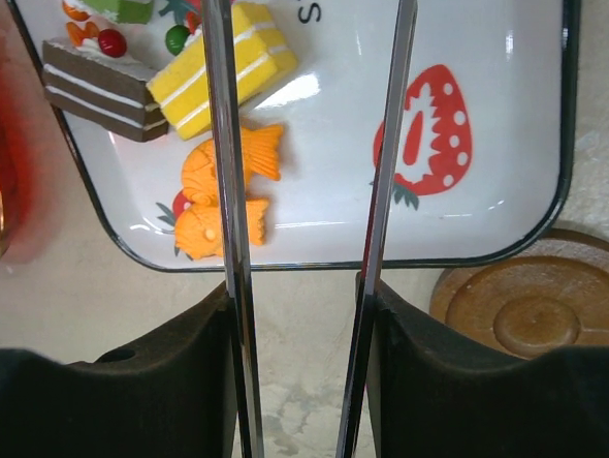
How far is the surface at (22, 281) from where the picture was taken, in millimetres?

355mm

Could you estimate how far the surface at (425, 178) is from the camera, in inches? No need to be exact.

8in

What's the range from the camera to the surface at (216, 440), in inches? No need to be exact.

3in

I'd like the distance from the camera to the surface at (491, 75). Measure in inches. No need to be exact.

7in

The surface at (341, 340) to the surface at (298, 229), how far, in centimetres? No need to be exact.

9cm

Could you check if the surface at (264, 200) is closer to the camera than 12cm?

no

